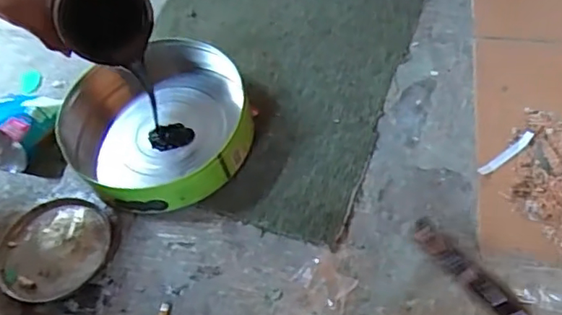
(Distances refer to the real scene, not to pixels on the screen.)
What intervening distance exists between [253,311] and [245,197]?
15.8 cm

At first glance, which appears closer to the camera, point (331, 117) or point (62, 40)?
point (62, 40)

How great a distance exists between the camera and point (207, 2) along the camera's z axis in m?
1.023

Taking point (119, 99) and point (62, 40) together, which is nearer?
point (62, 40)

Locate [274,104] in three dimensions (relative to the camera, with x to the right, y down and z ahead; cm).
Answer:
(-0.8, -8.2, 88.0)

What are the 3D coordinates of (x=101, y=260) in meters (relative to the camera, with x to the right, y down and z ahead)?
(-0.233, 0.136, 0.778)

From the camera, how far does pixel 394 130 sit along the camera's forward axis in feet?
2.695

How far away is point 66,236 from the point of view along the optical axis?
816 mm

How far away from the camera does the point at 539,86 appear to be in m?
0.833

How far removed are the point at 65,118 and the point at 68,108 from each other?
0.050ft

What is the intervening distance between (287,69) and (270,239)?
0.289 metres

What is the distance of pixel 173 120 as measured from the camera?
877 millimetres

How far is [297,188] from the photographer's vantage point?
79.5 cm

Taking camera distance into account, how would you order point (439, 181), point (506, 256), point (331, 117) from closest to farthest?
1. point (506, 256)
2. point (439, 181)
3. point (331, 117)

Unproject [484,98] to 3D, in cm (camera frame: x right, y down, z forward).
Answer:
(31.1, -9.1, 83.7)

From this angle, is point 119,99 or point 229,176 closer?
point 229,176

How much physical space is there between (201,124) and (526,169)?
18.76 inches

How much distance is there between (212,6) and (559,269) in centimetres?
70.7

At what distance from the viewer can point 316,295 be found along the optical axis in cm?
69.6

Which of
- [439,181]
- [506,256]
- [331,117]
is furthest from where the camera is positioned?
[331,117]

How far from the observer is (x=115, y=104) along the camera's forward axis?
89.7 cm

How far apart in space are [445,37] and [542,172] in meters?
0.287

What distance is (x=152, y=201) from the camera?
2.562 feet
